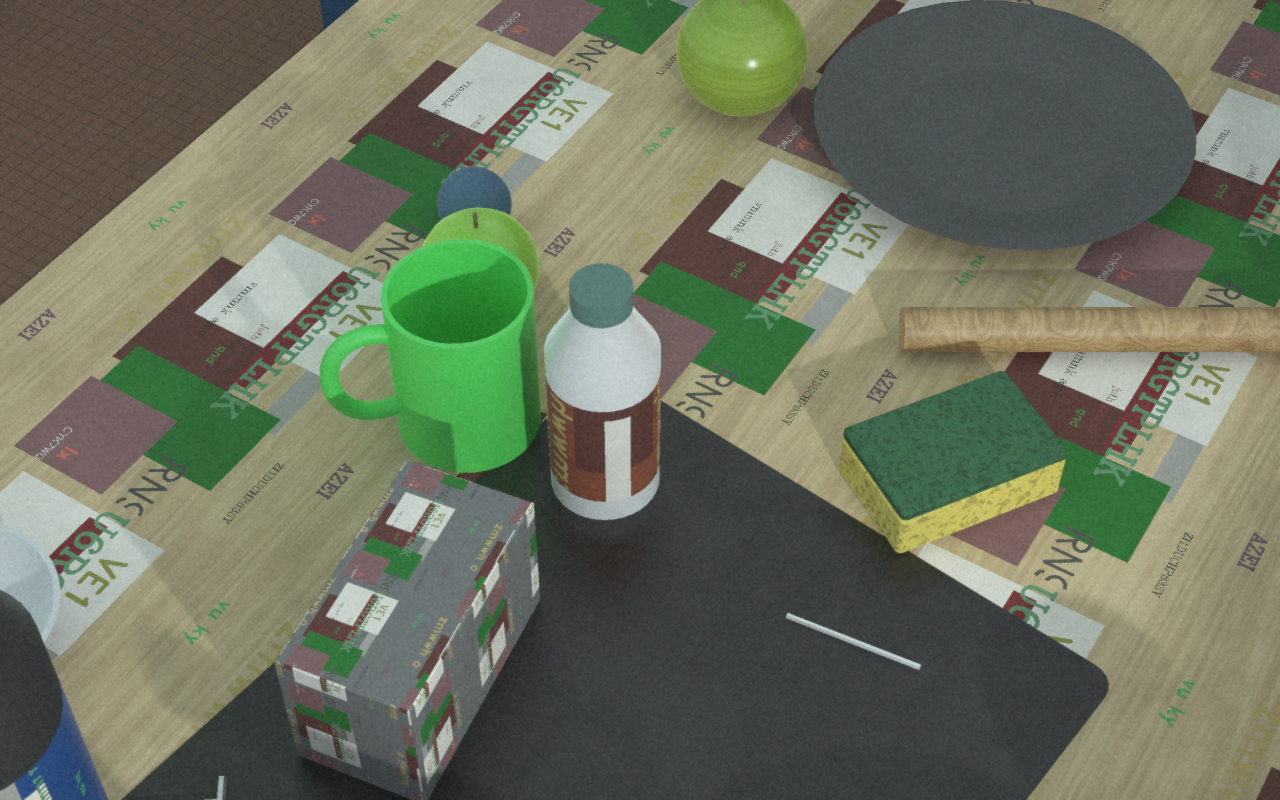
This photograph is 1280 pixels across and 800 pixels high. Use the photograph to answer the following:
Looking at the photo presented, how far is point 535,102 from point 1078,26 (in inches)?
13.65

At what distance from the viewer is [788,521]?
0.993 meters

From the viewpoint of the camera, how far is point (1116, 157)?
116.9 centimetres

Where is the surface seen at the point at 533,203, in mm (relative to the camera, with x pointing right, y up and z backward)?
(-63, 116, -1151)

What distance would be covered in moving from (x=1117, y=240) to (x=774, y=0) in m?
0.248

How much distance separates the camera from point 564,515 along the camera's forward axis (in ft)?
3.268

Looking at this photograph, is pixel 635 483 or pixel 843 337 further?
pixel 843 337

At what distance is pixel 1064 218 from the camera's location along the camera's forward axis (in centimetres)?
112.8

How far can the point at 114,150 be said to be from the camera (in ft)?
8.385

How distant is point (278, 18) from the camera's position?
8.987 feet

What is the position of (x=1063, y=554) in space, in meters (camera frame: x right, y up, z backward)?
(0.214, -0.078, -0.980)

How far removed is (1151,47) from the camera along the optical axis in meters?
1.247

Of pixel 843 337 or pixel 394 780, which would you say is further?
pixel 843 337

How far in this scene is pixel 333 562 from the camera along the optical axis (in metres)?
0.977

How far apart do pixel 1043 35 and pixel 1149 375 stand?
27.8 cm

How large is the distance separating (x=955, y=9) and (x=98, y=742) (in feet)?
2.283
